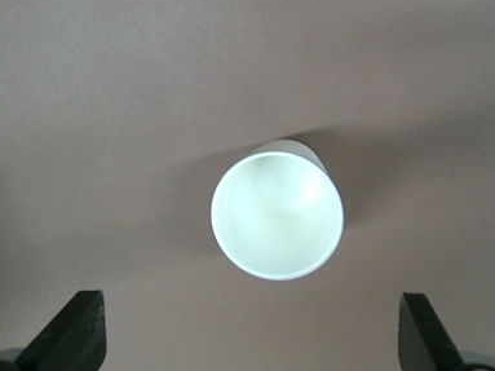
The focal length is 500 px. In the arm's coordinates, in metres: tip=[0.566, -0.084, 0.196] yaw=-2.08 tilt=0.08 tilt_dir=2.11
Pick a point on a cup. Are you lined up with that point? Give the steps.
Cup: pixel (277, 216)
Spot straight below the gripper: (279, 174)
Offset right in the image: about -0.003 m
Offset up in the image: about -0.028 m
Image right, in the arm's axes = (cos(yaw), sin(yaw)) = (cos(-2.08), sin(-2.08)) = (-0.487, -0.873)
Image up, in the arm's axes = (-sin(yaw), cos(yaw)) = (0.873, -0.487)
Move = offset right * image right + offset up * image up = -0.003 * (-0.487, -0.873) + (-0.028) * (0.873, -0.487) = (-0.023, 0.016) m
New position = tip + move = (0.566, -0.084) + (-0.023, 0.016) = (0.543, -0.068) m
Distance to move = sqrt((-0.023)^2 + 0.016^2) = 0.028 m
Lined up (within 0.02 m)? 0.028 >= 0.02, so no
